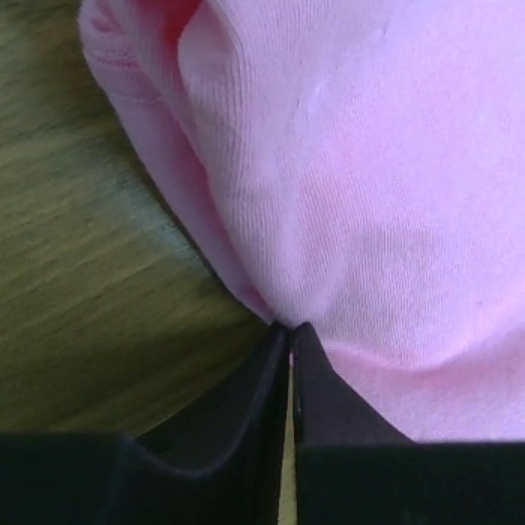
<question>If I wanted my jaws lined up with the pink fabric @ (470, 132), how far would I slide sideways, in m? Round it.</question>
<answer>0.05 m right</answer>
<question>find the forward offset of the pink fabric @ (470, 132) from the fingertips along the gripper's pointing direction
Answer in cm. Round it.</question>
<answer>4 cm</answer>
